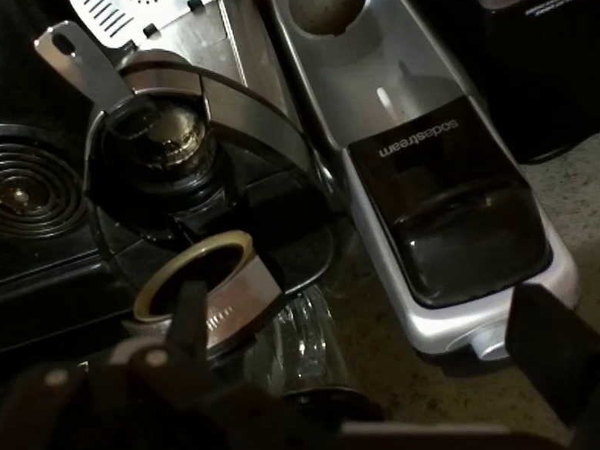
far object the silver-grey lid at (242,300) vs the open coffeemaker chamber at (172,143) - the open coffeemaker chamber
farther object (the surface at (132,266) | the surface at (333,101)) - the surface at (333,101)
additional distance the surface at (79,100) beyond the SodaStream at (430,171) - 8.5 in
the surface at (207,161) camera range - 14.8 in
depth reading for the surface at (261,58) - 18.8 in
